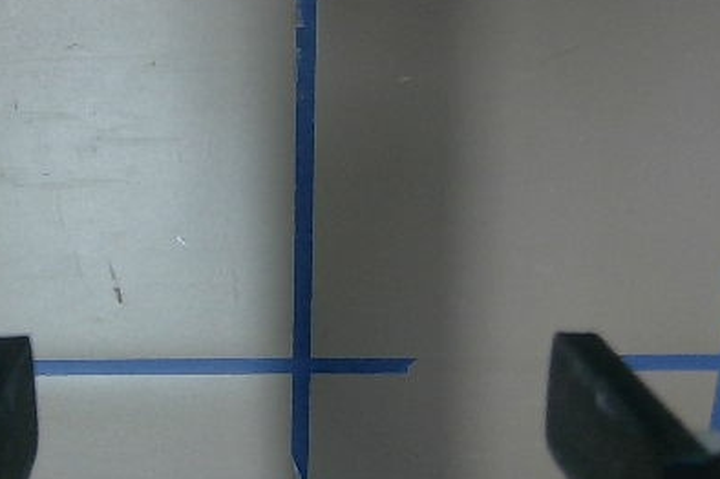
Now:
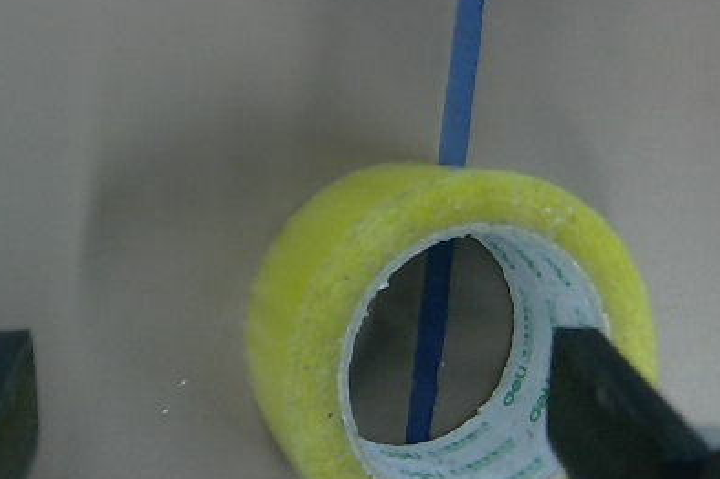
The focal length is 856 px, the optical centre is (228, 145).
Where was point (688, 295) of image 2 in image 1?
out of view
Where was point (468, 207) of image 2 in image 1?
out of view
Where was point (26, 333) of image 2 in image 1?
on the gripper
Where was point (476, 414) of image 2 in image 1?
out of view
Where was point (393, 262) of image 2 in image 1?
out of view
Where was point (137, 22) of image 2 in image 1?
out of view
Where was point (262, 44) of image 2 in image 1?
out of view
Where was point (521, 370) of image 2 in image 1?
out of view
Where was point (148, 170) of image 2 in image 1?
out of view
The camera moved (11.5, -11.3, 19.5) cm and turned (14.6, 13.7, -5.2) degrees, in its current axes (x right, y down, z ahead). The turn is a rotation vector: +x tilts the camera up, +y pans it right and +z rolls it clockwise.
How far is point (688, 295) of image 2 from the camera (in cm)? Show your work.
Match in image 1: out of view, so can't triangulate
Depth by eye ~ 30.2 cm
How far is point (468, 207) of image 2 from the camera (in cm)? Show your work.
Match in image 1: out of view, so can't triangulate
Depth by eye ~ 23.1 cm
